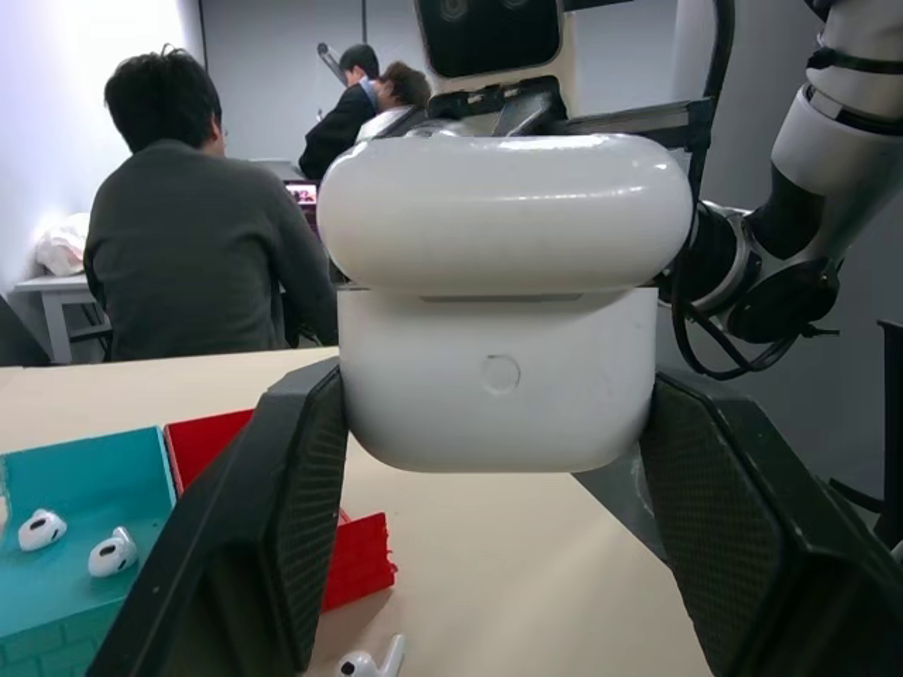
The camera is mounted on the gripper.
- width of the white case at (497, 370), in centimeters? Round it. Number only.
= 5
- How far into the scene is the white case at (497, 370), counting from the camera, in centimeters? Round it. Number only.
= 8
